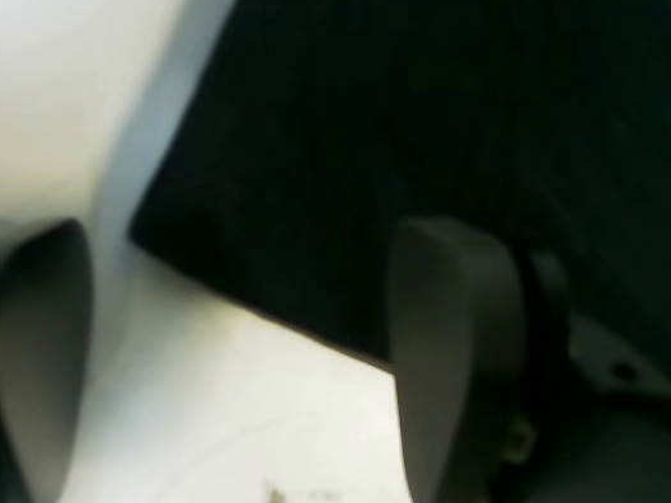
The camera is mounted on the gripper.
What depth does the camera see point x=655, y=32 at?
Around 20.7 cm.
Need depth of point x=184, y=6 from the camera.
Around 12.9 cm.
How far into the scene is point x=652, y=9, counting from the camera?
Around 20.7 cm.
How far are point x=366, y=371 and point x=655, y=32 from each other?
Around 13.4 cm.
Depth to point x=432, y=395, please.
Around 9.3 cm.
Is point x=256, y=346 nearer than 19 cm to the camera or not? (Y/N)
Y.
